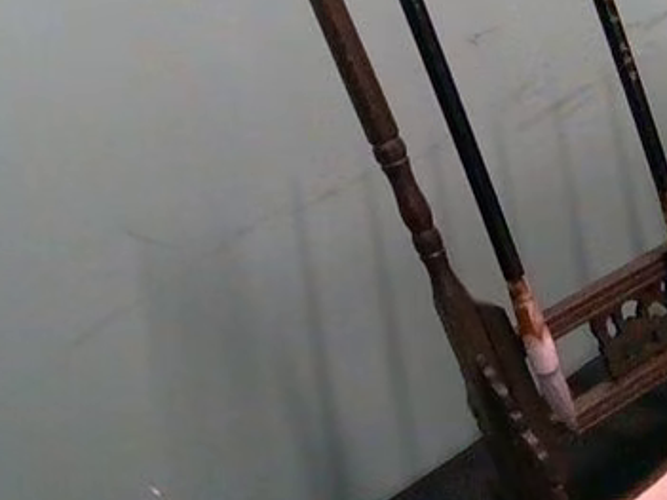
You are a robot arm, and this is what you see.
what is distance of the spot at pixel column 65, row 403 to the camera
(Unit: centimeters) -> 37.2 centimeters
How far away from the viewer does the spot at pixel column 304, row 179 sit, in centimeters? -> 38.8 centimeters
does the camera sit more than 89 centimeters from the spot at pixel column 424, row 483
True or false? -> False
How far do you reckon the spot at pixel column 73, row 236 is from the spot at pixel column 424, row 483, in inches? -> 8.0 inches
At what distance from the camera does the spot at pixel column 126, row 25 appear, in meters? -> 0.347 meters
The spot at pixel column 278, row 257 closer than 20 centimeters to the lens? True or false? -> False
